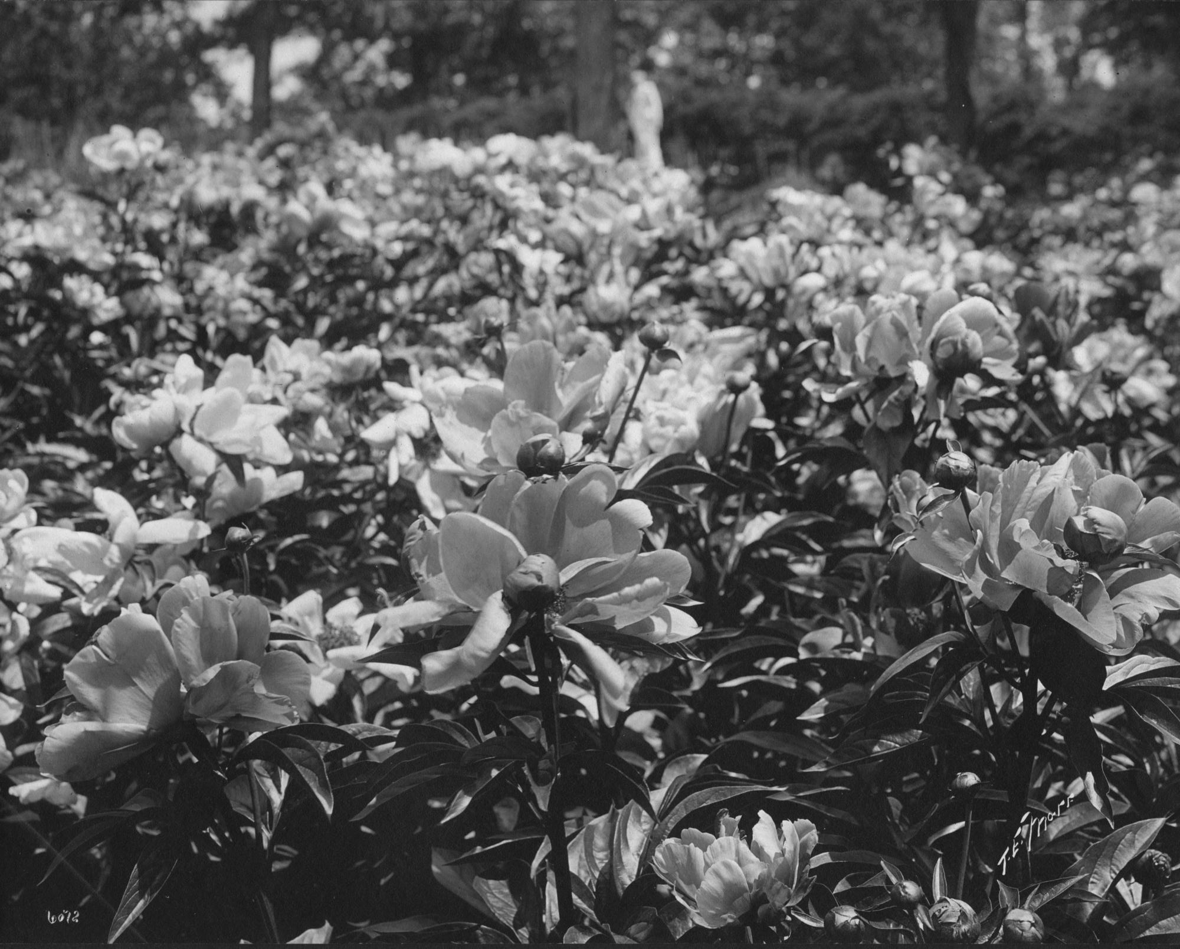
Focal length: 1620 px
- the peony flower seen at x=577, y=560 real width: 14.2 cm.
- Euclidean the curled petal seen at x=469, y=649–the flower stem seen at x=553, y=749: 11.0 cm.
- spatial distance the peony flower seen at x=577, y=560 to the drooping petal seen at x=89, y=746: 27.3 cm.
